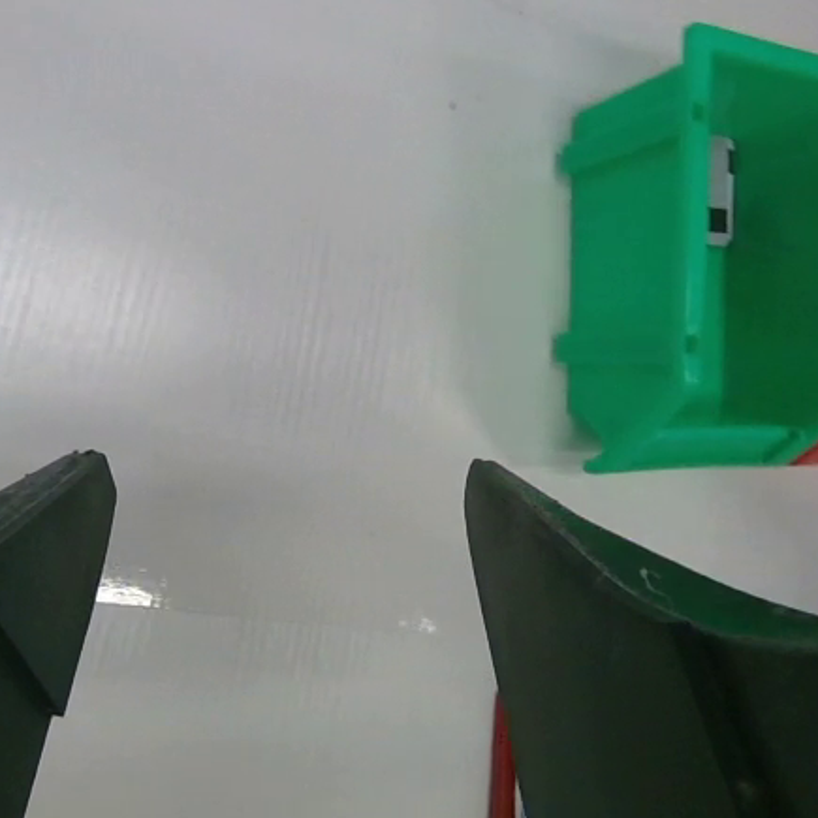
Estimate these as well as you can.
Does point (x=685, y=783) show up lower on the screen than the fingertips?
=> Yes.
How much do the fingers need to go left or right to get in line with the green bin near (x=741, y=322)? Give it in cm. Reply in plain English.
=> Measured sideways from the fingers, the position of the green bin near (x=741, y=322) is 22.5 cm to the right.
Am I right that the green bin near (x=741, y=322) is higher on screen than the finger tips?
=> Yes.
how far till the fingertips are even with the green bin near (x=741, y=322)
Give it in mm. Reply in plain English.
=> Measured along the approach axis, the fingertips are short of the green bin near (x=741, y=322) by 185 mm.
